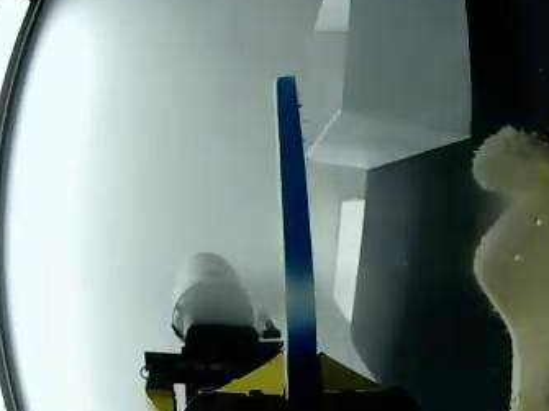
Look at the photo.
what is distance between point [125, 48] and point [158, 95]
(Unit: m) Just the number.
0.354
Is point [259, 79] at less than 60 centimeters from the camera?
nope
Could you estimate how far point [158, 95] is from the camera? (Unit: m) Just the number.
1.531
